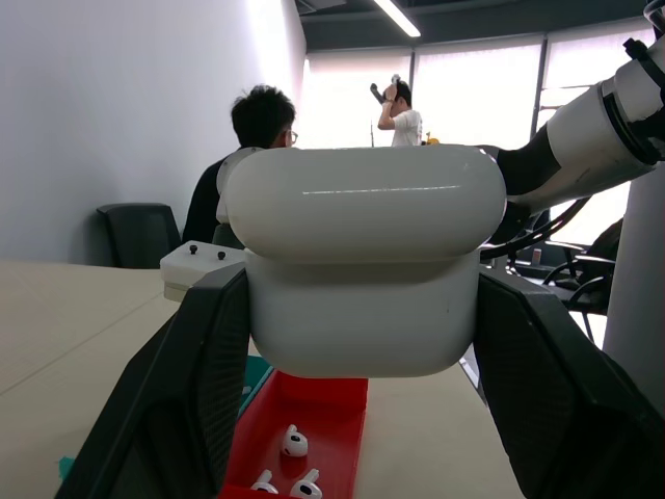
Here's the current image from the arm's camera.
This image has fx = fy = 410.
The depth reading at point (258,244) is 8.0 centimeters.
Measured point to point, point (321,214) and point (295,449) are 24.4 centimeters apart.
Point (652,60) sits 25.1 centimeters from the camera.
